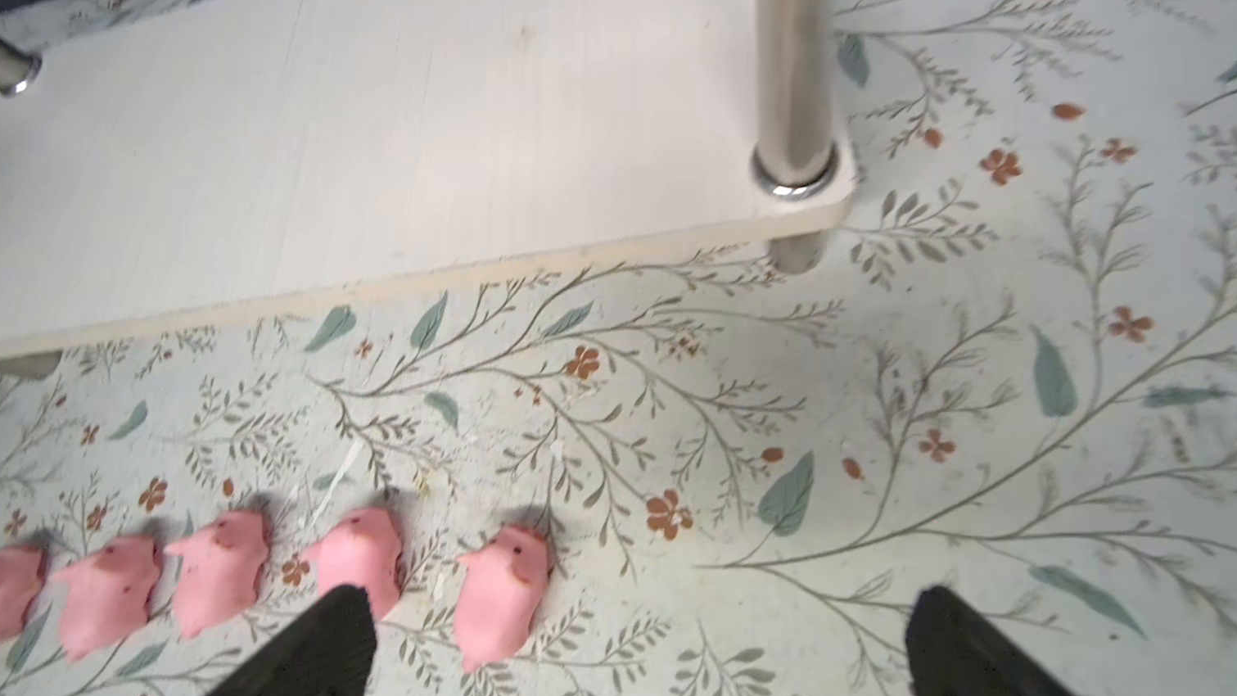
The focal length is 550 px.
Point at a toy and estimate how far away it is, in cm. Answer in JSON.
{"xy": [503, 588], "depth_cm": 21.0}
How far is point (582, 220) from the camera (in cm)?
21.2
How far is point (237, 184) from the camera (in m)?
0.266
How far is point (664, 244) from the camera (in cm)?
20.8
